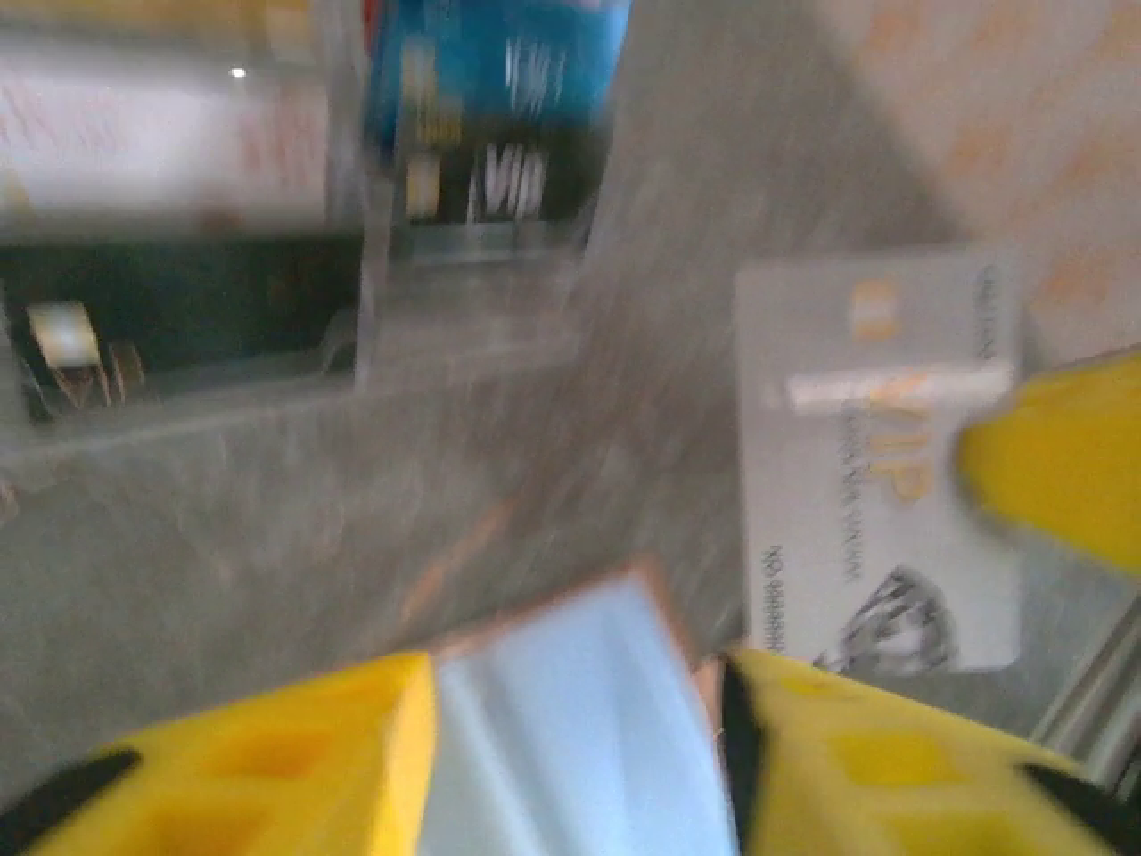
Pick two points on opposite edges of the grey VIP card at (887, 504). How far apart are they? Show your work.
True span ≈ 8.5 cm
Edges: (877, 255), (894, 674)
Span in the image = √((894 − 877)² + (674 − 255)²) = 419 px
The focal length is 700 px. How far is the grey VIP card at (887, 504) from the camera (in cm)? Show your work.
Depth = focal length × true span ÷ span in the image = 700 × 8.5 ÷ 419 = 14.2 cm
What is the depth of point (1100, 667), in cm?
39.8
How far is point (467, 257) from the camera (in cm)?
23.8
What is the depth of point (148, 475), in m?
0.187
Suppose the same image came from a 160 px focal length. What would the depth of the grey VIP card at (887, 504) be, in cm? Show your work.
Depth = focal length × true span ÷ span in the image = 160 × 8.5 ÷ 419 = 3.2 cm
